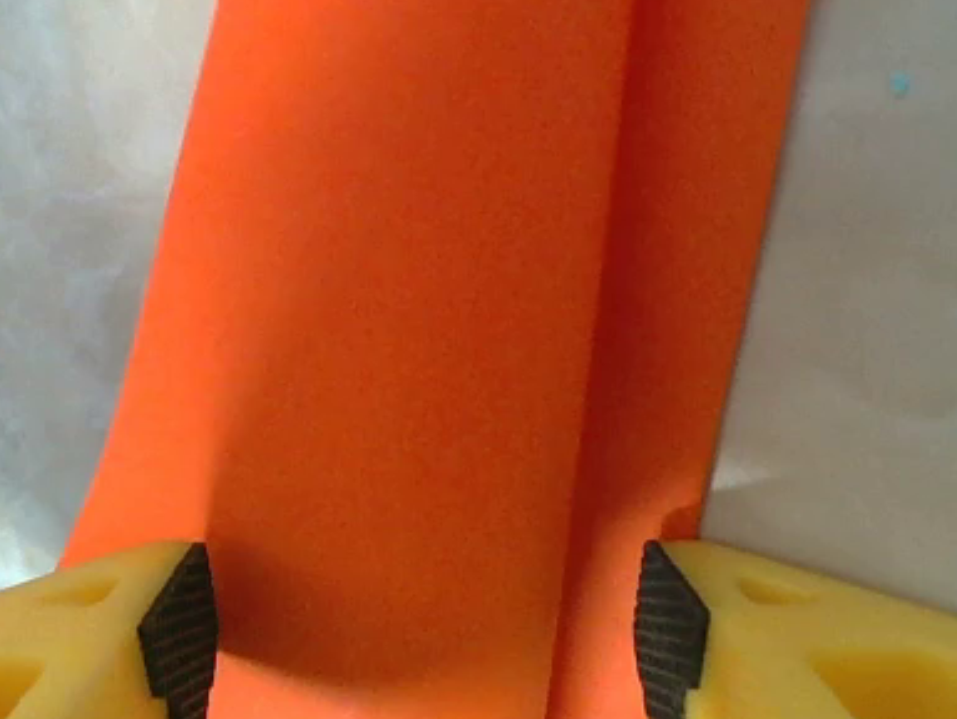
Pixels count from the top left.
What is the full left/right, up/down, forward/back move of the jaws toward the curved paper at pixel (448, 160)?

Right by 0.2 cm; up by 4.1 cm; forward by 0.7 cm

